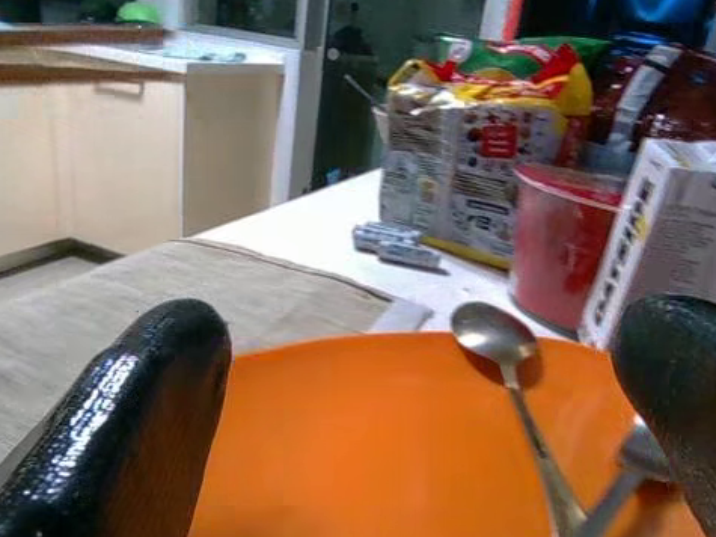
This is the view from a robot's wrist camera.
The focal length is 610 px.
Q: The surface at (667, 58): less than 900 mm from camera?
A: yep
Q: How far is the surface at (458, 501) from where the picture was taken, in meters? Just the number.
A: 0.206
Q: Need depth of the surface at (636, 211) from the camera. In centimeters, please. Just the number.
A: 29.9
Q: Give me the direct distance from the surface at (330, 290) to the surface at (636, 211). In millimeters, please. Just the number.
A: 181
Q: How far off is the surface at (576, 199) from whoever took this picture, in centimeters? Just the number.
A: 34.1
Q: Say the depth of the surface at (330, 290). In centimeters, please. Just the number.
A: 37.9
